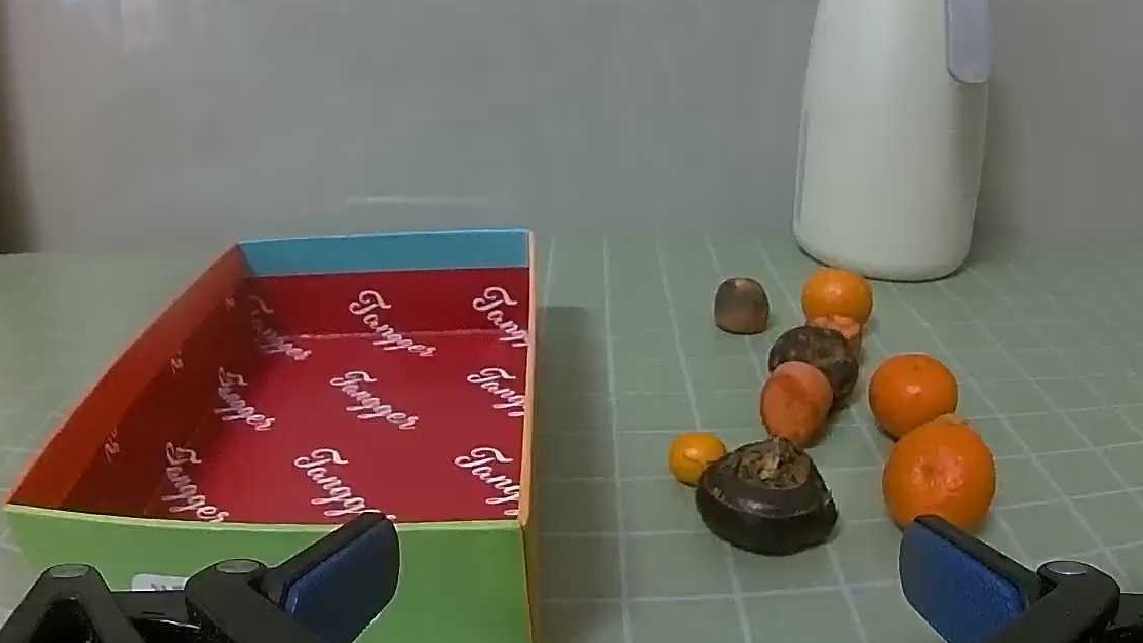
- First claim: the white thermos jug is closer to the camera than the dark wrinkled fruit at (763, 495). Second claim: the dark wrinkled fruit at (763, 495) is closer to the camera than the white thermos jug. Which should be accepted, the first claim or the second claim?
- the second claim
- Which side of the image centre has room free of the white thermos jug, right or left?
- left
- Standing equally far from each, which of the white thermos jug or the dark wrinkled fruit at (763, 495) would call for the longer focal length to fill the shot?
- the dark wrinkled fruit
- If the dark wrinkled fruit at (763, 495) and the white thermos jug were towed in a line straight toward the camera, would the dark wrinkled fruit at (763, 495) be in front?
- yes
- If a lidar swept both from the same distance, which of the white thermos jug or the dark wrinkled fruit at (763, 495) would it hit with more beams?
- the white thermos jug
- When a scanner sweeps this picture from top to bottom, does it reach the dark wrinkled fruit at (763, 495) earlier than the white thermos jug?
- no
